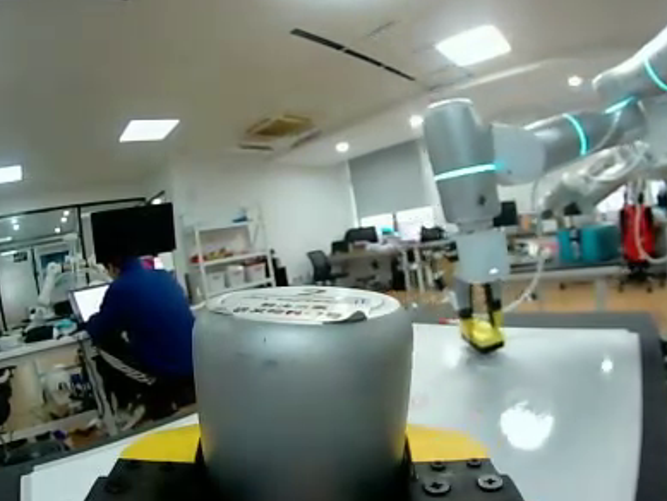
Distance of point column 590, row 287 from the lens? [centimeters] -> 335.6 cm
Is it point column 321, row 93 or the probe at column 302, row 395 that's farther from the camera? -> point column 321, row 93
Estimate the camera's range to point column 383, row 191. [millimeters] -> 6059 mm
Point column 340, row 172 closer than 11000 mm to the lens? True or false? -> true
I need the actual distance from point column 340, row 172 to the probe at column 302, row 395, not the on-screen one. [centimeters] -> 674.7 cm
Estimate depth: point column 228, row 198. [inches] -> 209.6 in
